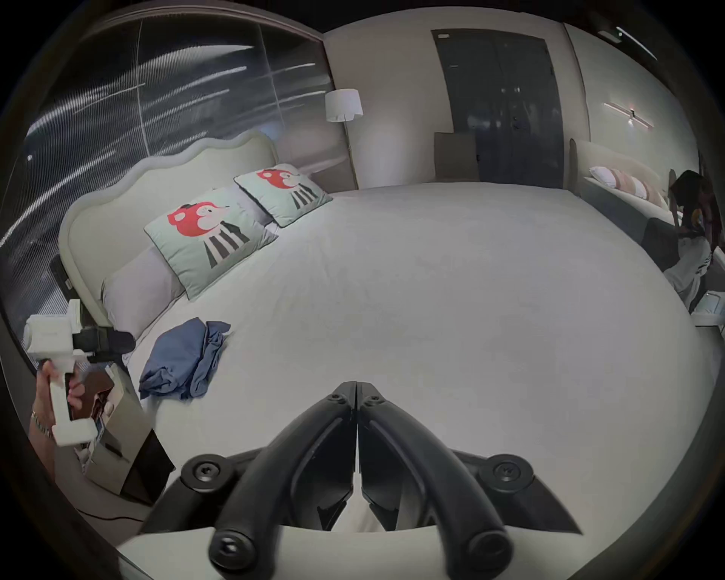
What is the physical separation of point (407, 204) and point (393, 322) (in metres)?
0.64

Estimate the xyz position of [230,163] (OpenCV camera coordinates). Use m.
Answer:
(-0.819, -0.793, 1.016)

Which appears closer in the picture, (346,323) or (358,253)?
(346,323)

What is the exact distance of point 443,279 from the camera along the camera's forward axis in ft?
1.25

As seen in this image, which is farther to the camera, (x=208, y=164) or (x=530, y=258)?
(x=208, y=164)

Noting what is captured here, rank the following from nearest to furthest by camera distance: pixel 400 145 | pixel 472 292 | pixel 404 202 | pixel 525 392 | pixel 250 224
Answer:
1. pixel 525 392
2. pixel 472 292
3. pixel 250 224
4. pixel 404 202
5. pixel 400 145

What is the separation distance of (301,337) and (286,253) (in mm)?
397

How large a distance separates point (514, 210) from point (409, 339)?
66.3cm

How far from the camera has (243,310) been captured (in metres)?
0.44

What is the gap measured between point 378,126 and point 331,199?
1831mm

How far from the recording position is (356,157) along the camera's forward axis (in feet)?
8.18

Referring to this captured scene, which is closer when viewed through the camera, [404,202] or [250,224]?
[250,224]

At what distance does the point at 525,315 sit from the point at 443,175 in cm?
174.7

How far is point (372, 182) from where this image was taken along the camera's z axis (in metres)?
2.64

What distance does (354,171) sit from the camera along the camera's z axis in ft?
8.45

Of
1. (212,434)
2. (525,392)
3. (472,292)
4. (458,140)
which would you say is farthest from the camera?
(458,140)

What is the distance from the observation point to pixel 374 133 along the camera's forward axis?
87.60 inches

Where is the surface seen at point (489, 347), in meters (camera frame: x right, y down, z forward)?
(0.169, 0.075, 0.247)

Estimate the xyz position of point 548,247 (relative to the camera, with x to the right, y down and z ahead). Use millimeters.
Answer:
(458, -109, 391)

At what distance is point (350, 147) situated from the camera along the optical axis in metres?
2.43

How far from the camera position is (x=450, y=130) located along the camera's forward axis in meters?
1.92

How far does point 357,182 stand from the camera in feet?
8.59

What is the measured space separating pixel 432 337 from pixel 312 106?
262.4cm
